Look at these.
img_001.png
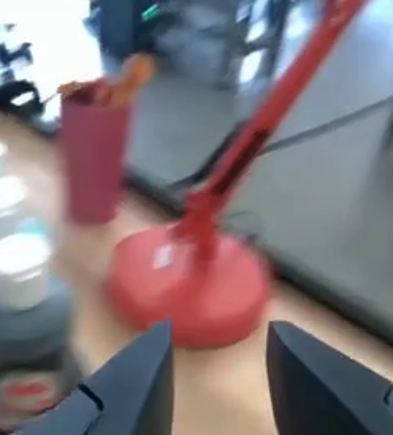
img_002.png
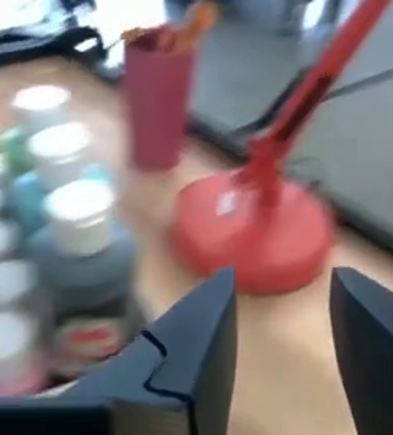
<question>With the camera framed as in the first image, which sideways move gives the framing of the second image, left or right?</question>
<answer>left</answer>
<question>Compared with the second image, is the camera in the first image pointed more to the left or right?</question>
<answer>right</answer>
